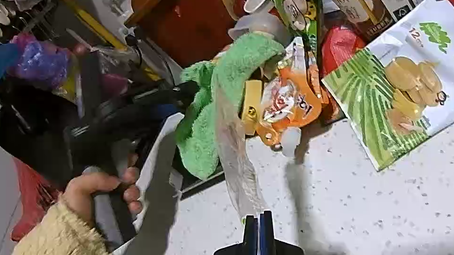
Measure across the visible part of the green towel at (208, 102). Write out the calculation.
Physical size ≈ 16.8 cm
Edge pixels: (180, 152), (249, 33)
Apparent size = √((249 - 180)² + (152 - 33)²) = 138 px
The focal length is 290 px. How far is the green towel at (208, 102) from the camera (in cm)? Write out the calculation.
Distance from the camera = focal length × physical size / apparent size = 290 × 16.8 / 138 = 35.3 cm
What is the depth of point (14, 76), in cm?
46.2
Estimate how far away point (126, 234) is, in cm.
27.1
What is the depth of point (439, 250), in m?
0.152
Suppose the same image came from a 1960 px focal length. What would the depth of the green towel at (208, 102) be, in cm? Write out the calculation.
Distance from the camera = focal length × physical size / apparent size = 1960 × 16.8 / 138 = 238.6 cm
